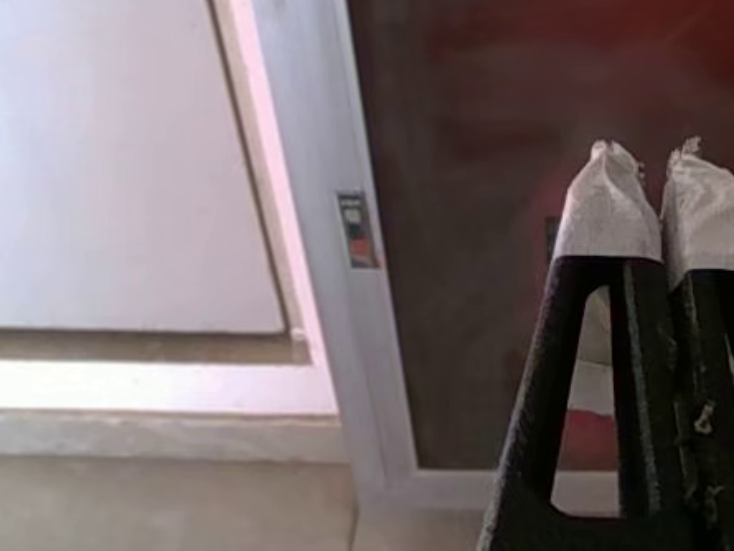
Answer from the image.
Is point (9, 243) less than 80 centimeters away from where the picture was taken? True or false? false
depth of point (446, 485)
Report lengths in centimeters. 117.9
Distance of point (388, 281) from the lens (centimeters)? 98.7
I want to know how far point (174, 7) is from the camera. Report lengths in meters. 1.086
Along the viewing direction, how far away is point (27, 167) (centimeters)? 125.7
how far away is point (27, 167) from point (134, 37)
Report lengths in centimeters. 23.1
